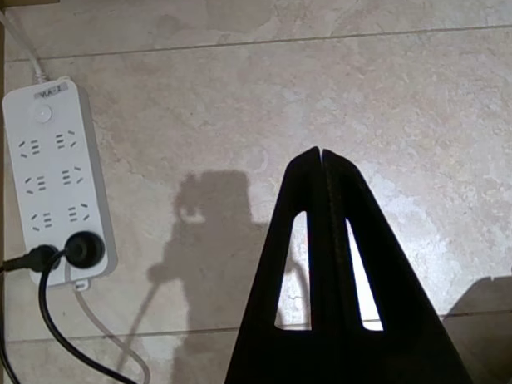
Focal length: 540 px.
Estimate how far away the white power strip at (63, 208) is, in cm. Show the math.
Actual size ≈ 22.5 cm
Edges: (41, 84), (76, 281)
Size in pixels = √((76 - 41)² + (281 - 84)²) = 200 px
Distance from the camera = focal length · actual size / size in pixels = 540 · 22.5 / 200 = 60.8 cm
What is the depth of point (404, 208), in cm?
61.9
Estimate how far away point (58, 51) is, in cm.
64.8
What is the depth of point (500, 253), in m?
0.611
